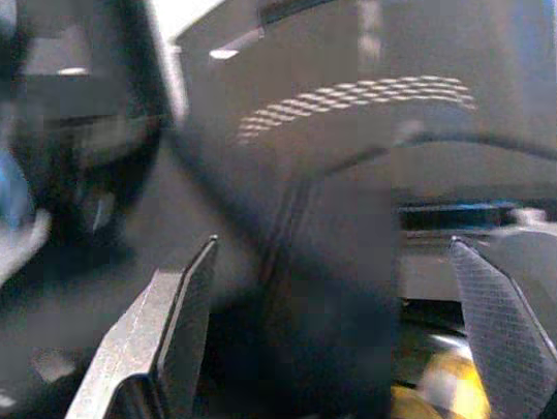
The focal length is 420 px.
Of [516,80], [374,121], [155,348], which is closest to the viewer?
[155,348]

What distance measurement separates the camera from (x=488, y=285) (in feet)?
0.30

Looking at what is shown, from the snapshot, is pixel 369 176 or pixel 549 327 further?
pixel 369 176

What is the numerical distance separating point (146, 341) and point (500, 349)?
0.07 meters

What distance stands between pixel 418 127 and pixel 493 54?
0.10 m

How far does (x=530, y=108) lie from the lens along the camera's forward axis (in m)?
0.37

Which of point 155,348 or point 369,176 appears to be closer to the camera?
point 155,348

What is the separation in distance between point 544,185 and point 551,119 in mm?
60

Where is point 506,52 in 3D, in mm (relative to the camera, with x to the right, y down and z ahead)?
(212, -146, 373)

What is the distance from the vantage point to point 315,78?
1.557 feet

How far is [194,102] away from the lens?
0.57m

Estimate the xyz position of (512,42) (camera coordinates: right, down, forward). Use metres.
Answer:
(0.215, -0.153, 0.369)

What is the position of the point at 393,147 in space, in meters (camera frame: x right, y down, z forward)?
(0.126, -0.068, 0.450)

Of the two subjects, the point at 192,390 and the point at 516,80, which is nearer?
the point at 192,390

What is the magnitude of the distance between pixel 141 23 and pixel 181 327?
30.17 inches

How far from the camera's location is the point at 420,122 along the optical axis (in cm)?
42.9

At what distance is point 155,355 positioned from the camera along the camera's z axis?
73 mm

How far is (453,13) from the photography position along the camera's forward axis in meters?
0.39

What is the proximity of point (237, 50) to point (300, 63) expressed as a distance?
92 mm

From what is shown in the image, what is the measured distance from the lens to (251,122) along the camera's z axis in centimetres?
53.5

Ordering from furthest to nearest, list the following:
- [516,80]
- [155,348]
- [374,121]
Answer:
[374,121] → [516,80] → [155,348]

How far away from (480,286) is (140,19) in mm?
774

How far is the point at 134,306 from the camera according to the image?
8.1cm
